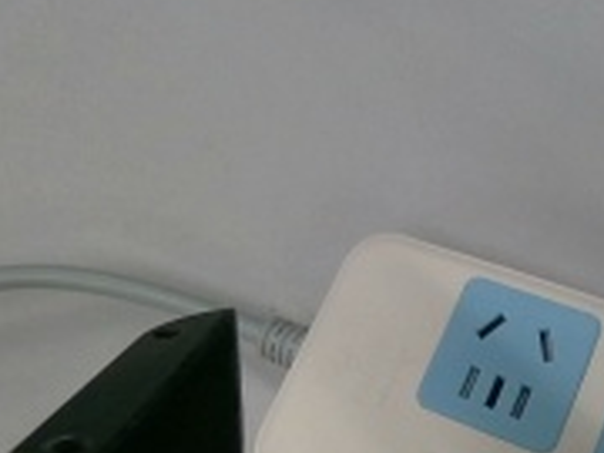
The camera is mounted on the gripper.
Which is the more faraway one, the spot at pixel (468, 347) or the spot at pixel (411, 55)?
The spot at pixel (411, 55).
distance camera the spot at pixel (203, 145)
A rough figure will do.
Roughly 0.26 m.
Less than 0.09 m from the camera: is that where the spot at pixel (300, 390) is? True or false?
False.
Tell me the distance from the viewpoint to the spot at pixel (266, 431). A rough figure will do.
Roughly 0.18 m.
